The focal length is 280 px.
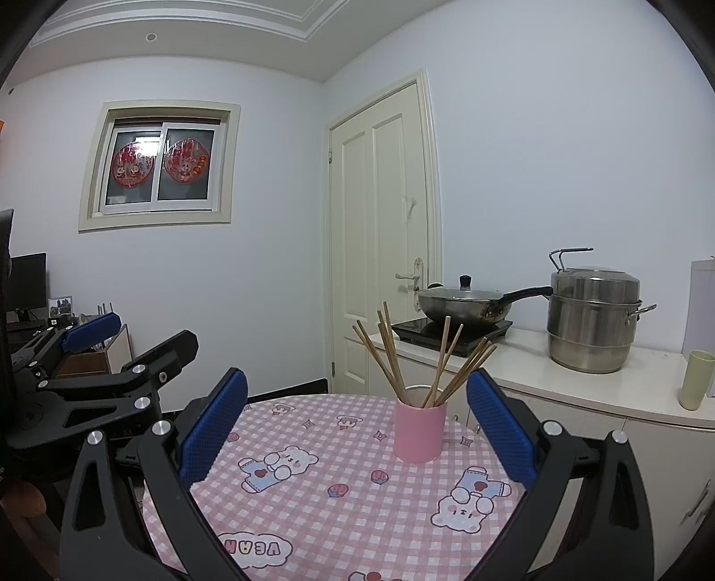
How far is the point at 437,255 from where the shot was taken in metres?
1.195

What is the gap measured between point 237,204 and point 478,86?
4.946ft

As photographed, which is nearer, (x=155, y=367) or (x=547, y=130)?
(x=155, y=367)

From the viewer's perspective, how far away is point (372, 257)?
1557 millimetres

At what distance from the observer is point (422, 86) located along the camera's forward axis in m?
1.112

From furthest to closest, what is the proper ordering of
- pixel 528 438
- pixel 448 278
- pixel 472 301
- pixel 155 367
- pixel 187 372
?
1. pixel 187 372
2. pixel 448 278
3. pixel 472 301
4. pixel 155 367
5. pixel 528 438

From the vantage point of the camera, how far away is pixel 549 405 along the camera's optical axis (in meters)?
0.420

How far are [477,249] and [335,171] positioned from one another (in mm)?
1168

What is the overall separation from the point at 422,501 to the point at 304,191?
1888 mm

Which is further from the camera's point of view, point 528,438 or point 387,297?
point 387,297

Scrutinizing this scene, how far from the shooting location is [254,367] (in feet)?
5.611

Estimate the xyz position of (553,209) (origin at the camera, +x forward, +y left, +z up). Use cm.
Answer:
(76.3, -69.6, 29.1)

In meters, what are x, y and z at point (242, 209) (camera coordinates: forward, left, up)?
(1.594, 0.722, 0.521)

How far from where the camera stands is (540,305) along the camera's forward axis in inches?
33.31

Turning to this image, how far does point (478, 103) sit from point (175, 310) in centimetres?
191.8

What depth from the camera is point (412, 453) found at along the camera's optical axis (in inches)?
14.49

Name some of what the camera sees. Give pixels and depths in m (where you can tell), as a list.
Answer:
- pink cup [420, 431]: 0.361 m
- lidded wok [465, 304]: 0.717 m
- pale green cup [695, 380]
- pink checked cloth [331, 501]: 0.292 m
- cream door [380, 250]: 1.500 m
- steel steamer pot [595, 322]

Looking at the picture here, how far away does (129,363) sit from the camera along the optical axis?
9.3cm
